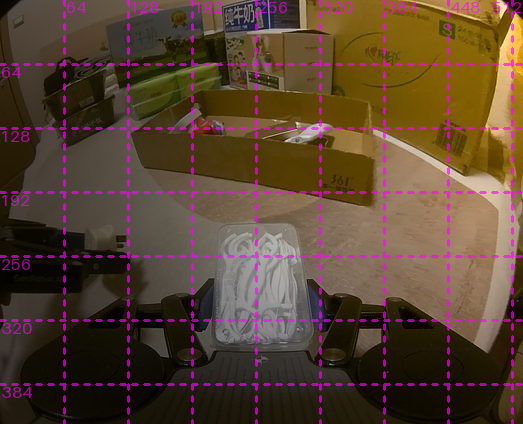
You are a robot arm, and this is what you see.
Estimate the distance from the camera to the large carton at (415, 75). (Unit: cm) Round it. 29 centimeters
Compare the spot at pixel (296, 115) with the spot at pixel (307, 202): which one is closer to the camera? The spot at pixel (307, 202)
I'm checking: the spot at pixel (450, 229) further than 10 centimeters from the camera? Yes
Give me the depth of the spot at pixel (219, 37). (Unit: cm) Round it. 57 centimeters
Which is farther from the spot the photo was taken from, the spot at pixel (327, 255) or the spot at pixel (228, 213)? The spot at pixel (228, 213)
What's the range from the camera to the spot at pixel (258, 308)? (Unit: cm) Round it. 12 centimeters
